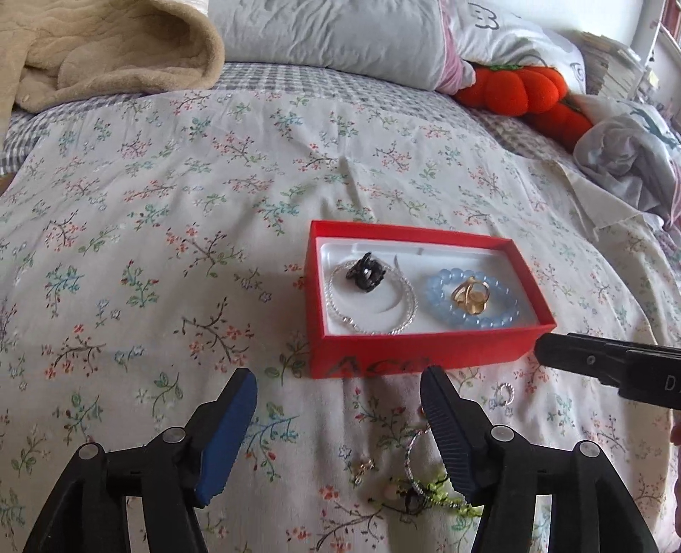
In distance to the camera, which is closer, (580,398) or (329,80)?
(580,398)

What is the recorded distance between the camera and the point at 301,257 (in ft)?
0.885

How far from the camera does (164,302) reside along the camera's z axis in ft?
0.693

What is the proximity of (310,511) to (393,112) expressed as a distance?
51.3cm

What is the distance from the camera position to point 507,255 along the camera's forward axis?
25.1 centimetres

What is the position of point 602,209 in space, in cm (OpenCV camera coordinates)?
(47.9, -14.3, 41.1)

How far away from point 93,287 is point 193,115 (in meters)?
0.305

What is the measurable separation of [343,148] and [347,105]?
8.5cm

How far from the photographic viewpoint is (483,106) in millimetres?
684

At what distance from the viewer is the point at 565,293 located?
0.306 meters

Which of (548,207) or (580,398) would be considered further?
(548,207)

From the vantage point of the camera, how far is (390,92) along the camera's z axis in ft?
1.859

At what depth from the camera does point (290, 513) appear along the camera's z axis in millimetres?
145

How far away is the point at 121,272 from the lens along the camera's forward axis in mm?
218

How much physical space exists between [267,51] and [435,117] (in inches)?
16.24

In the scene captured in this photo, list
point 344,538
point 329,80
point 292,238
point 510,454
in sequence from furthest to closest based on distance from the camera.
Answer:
1. point 329,80
2. point 292,238
3. point 344,538
4. point 510,454

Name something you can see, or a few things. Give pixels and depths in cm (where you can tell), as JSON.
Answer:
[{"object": "blue bead bracelet", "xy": [473, 317]}, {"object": "orange pumpkin plush", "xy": [523, 89], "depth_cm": 58.6}, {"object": "gold ring", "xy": [470, 295]}, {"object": "small silver ring", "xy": [504, 393]}, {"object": "silver bangle", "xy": [378, 323]}, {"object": "silver hoop", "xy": [415, 463]}]

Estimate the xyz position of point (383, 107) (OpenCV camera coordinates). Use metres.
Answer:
(0.071, -0.303, 0.461)
